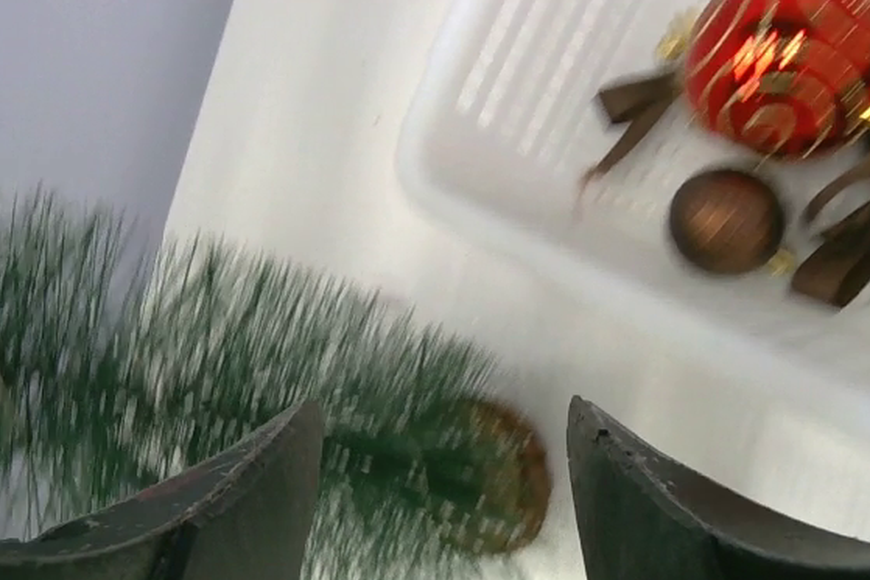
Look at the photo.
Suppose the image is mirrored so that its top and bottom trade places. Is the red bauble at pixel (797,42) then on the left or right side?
right

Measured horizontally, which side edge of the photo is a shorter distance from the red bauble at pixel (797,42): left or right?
right

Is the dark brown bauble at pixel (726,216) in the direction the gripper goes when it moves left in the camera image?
no

